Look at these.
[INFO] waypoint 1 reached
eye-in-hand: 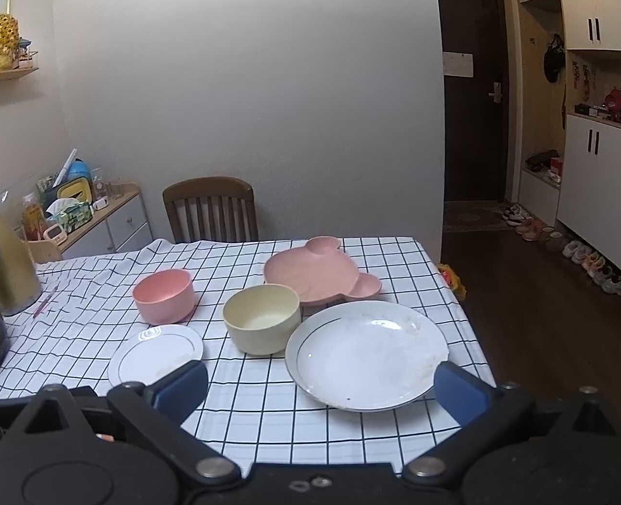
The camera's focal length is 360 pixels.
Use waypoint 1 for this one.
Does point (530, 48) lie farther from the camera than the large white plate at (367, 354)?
Yes.
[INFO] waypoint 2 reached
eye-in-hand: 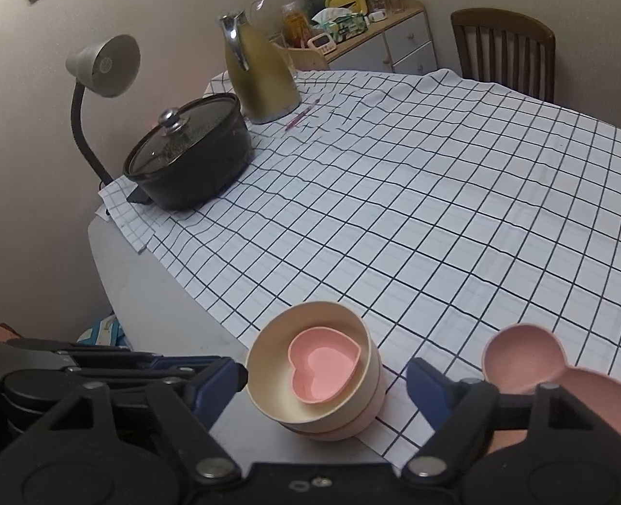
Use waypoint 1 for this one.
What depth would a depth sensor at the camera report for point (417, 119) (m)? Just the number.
1.29
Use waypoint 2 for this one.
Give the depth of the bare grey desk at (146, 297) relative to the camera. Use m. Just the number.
0.56
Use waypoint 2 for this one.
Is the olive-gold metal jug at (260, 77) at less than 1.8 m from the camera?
Yes.
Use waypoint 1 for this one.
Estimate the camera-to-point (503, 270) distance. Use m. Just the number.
2.01
